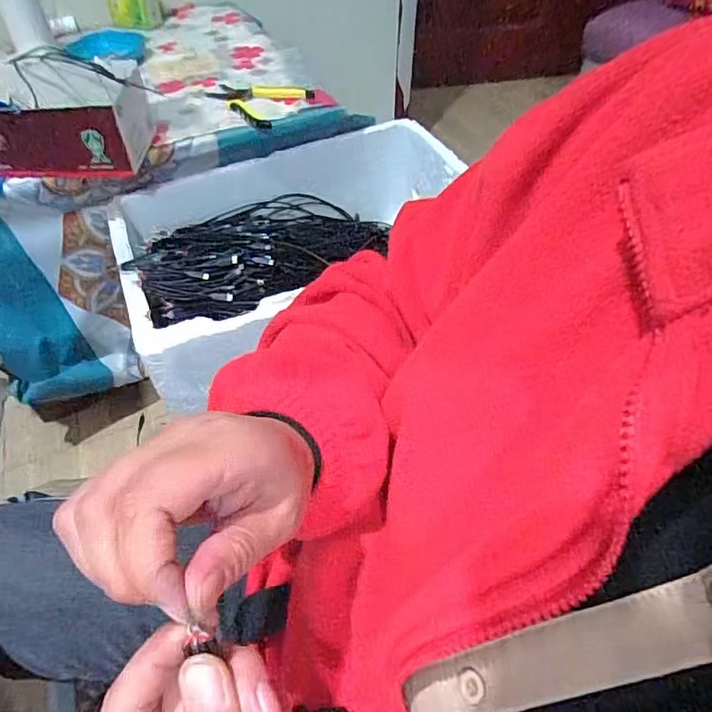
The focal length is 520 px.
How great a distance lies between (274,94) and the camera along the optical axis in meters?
0.779

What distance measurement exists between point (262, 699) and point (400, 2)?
1708mm

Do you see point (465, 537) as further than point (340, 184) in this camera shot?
No

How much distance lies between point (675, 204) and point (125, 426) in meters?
1.041

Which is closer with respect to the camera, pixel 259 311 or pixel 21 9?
pixel 259 311

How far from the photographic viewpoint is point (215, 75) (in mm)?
848

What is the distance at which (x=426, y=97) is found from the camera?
1.968 meters

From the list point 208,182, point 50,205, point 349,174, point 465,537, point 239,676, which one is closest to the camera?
point 239,676

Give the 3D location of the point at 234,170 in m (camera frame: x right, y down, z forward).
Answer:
(-0.187, -0.285, 0.787)

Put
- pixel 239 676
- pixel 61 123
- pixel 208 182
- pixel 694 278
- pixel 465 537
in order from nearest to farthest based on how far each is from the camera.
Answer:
pixel 694 278 < pixel 239 676 < pixel 465 537 < pixel 61 123 < pixel 208 182

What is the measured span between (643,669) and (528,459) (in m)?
0.073

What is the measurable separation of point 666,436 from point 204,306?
22.14 inches

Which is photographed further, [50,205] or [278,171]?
[278,171]

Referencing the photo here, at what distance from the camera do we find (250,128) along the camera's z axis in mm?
748

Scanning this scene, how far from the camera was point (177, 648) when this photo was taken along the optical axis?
179mm

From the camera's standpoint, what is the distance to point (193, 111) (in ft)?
2.467

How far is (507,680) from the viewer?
0.201 meters

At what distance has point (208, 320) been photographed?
59.8 cm

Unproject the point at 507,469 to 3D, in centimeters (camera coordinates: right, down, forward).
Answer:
(5.8, 4.4, 21.1)

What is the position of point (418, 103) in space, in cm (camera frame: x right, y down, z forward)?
(22.2, -93.0, 194.8)

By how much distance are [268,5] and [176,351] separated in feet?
2.997

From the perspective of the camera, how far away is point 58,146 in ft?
2.025
